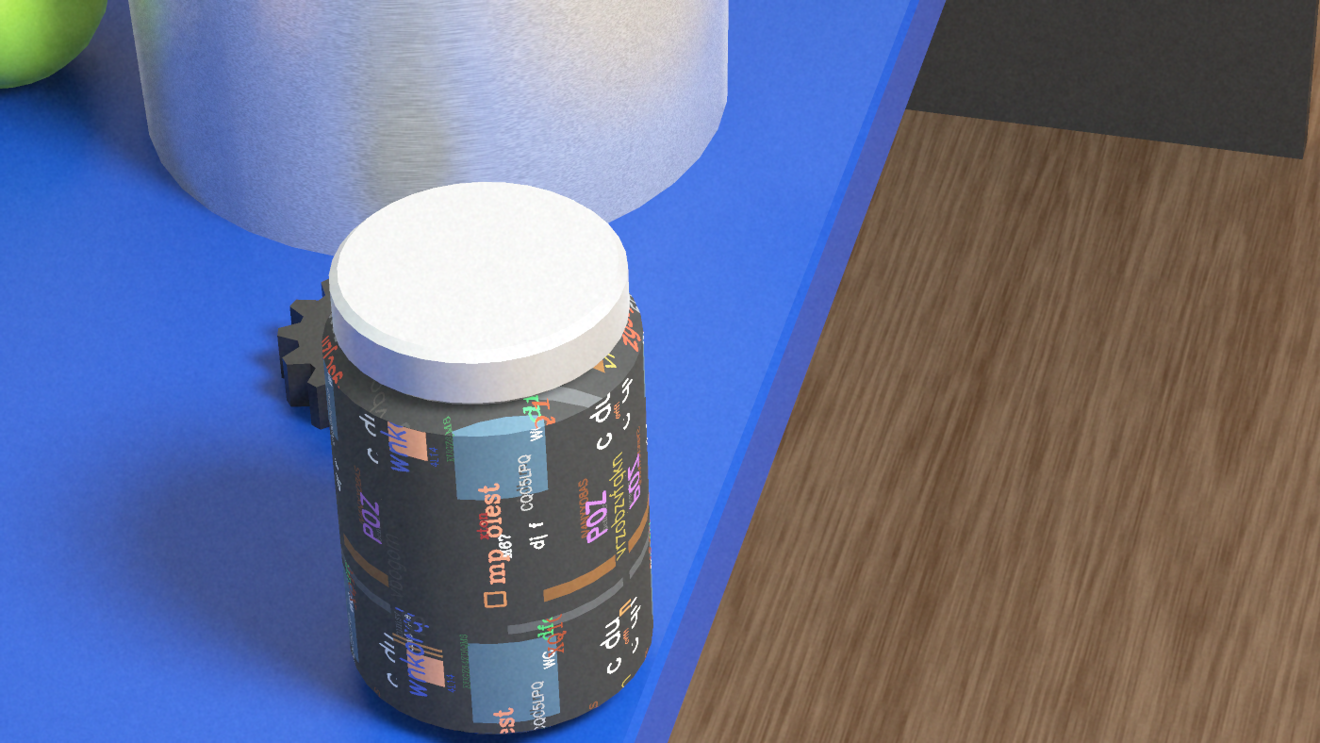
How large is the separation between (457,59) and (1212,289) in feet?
5.049

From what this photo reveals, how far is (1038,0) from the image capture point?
2650mm

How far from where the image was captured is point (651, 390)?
1074 mm

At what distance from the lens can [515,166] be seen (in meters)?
1.105

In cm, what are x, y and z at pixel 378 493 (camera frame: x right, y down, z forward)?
(-6.3, 2.7, 93.2)

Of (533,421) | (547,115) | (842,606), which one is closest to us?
(533,421)

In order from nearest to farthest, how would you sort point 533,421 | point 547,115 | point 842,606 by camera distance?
point 533,421 < point 547,115 < point 842,606

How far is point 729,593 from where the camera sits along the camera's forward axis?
7.729 ft

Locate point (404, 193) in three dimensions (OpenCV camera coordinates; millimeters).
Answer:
(-67, -47, 1105)

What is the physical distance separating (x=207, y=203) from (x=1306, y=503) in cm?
136.4

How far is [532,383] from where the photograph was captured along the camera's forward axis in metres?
0.909

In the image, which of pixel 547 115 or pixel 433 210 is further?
pixel 547 115

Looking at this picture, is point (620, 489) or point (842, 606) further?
point (842, 606)

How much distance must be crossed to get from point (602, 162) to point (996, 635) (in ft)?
4.061

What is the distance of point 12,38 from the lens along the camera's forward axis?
115.7 centimetres

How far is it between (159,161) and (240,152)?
0.171 feet

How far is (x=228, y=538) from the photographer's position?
40.63 inches

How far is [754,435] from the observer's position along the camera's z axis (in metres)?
1.065

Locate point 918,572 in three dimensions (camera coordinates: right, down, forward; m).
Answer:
(0.147, 0.114, 2.366)

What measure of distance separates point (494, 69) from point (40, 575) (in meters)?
0.179

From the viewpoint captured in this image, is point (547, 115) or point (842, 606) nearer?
point (547, 115)

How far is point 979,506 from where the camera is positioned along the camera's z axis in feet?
7.907

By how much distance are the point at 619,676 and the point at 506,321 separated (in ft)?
0.349
